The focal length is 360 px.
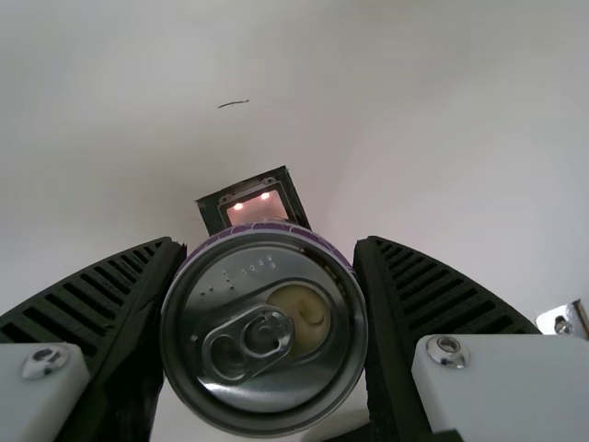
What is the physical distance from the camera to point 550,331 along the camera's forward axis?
27.0 cm

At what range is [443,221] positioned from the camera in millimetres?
267

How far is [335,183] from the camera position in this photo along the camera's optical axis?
0.264m

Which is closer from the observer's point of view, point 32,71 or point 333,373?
point 333,373

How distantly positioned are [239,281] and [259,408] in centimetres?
3.5

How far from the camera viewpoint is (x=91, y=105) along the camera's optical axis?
0.847ft

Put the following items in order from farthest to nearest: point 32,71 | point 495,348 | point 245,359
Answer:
point 32,71 > point 245,359 > point 495,348

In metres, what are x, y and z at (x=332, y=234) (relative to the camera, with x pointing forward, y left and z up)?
(0.263, -0.028, -0.014)

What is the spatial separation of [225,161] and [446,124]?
16.7 cm

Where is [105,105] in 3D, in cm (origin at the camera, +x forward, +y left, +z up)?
(25.9, 13.7, 8.0)

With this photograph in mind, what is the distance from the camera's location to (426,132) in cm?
26.7

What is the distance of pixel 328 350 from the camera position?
102 mm

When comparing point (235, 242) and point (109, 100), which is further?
point (109, 100)

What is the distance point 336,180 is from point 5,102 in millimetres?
246

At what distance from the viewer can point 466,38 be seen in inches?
10.57

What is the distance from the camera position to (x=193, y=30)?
262 millimetres

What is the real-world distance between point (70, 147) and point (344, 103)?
7.96 inches

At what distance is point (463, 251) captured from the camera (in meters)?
0.267

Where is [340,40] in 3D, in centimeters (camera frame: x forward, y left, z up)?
(26.5, -3.4, 13.0)

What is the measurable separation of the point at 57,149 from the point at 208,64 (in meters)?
0.125

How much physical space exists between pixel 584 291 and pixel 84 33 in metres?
0.420

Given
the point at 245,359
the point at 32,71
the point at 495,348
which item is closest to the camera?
the point at 495,348

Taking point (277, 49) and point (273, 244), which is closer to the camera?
point (273, 244)
